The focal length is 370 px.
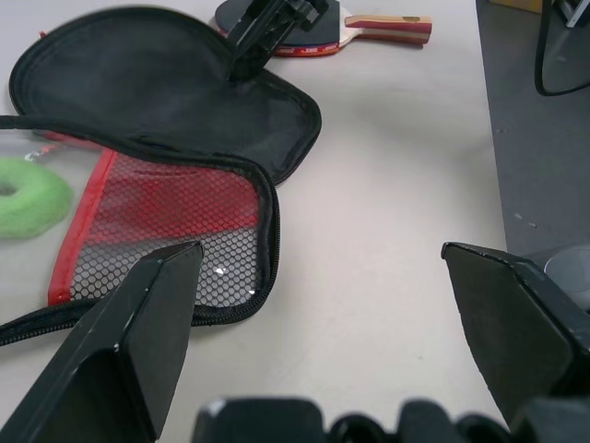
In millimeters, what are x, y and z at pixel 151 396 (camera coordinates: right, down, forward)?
(-26, 32, 65)

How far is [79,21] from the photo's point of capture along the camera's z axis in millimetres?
299

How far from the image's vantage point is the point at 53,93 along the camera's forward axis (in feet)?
0.874

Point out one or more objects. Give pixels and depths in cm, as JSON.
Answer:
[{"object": "table tennis paddle", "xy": [388, 26], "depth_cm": 36.2}]

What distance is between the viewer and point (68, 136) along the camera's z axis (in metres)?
0.236

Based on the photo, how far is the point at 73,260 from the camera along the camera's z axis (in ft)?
0.594

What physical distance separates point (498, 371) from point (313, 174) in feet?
0.660

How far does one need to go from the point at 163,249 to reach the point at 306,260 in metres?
0.133

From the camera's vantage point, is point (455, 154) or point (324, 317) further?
point (455, 154)

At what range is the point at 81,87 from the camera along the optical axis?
27.4 cm

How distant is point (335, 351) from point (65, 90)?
26.8 centimetres

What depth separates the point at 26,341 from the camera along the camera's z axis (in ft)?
0.570

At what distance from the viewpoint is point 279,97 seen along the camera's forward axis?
0.299m

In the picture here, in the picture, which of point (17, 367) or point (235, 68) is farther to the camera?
point (235, 68)

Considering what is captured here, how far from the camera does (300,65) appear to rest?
346 mm

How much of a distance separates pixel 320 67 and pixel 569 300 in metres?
0.325

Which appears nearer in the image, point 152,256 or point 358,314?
point 152,256

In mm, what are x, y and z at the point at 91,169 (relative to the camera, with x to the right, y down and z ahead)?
(-131, -35, 232)
